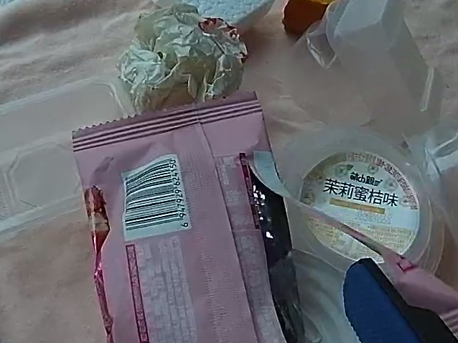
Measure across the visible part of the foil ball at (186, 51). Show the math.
True size ~ 6.1 cm
Endpoints: (117, 64), (243, 42)
Size in the image = sqrt((243 - 117)**2 + (64 - 42)**2) = 128 px
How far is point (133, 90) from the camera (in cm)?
19.1
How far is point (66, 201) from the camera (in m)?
0.193
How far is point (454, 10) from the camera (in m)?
0.322
